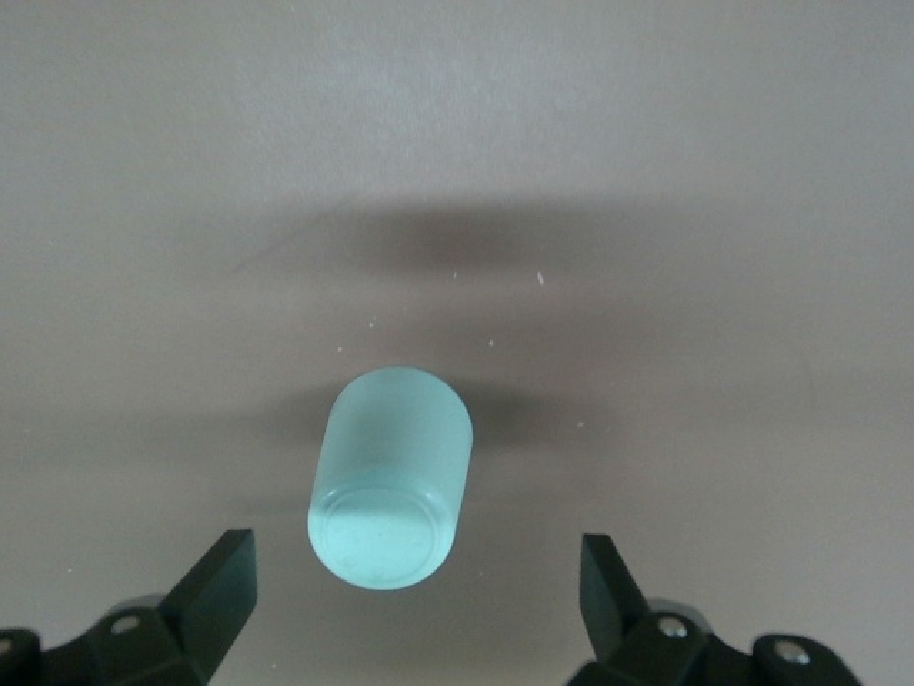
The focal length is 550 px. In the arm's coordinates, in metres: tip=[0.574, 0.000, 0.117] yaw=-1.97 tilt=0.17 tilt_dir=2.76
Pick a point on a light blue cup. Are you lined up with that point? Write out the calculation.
Light blue cup: pixel (397, 439)
Going straight down, the gripper lands at: (430, 463)
Gap right in the image ≈ -0.014 m
Gap up in the image ≈ 0.005 m
Image right, in the arm's axes = (cos(yaw), sin(yaw)) = (cos(-1.97), sin(-1.97)) = (-0.389, -0.921)
Image up, in the arm's axes = (-sin(yaw), cos(yaw)) = (0.921, -0.389)
Move = gap right * image right + gap up * image up = -0.014 * (-0.389, -0.921) + 0.005 * (0.921, -0.389) = (0.010, 0.011) m
Goal = tip + move = (0.574, 0.000) + (0.010, 0.011) = (0.584, 0.011) m
Length of the move = sqrt(0.010^2 + 0.011^2) = 0.015 m
Lined up (within 0.02 m)? 0.015 < 0.02, so yes
